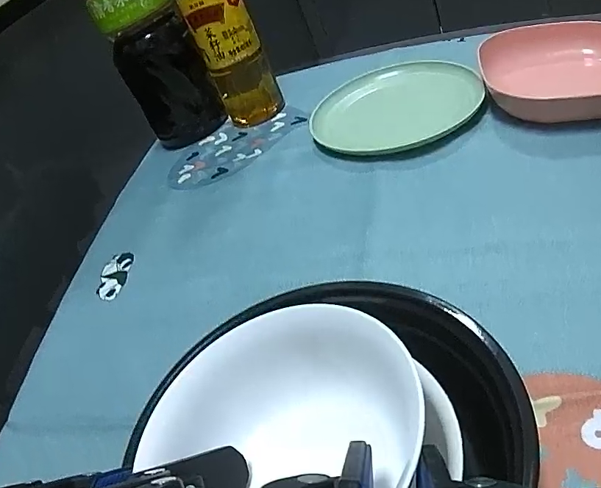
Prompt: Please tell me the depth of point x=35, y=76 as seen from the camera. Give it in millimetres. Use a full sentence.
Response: The depth of point x=35, y=76 is 575mm.

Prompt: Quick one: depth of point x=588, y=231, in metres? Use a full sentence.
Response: The camera sees point x=588, y=231 at a depth of 0.279m.

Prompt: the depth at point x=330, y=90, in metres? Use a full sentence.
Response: In this image, the depth of point x=330, y=90 is roughly 0.519m.

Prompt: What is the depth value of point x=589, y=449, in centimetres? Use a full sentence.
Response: The camera sees point x=589, y=449 at a depth of 19.3cm.

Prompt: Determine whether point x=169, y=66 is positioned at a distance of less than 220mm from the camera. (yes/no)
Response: no

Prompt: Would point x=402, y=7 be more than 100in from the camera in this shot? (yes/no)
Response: no

